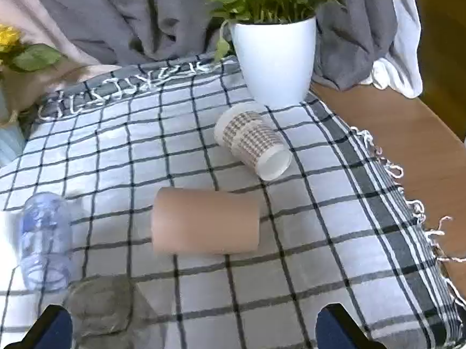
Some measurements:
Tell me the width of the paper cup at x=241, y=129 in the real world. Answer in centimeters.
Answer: My estimate is 5.9 cm.
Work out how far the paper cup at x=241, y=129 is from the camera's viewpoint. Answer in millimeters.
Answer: Approximately 407 mm.
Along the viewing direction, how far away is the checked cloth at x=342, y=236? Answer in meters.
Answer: Looks like 0.342 m.
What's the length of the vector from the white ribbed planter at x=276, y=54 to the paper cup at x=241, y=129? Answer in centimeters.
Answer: 14.8 cm or so.
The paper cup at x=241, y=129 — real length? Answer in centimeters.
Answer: About 10.9 cm.
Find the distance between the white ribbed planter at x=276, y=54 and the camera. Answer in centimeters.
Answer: Looks like 43.8 cm.
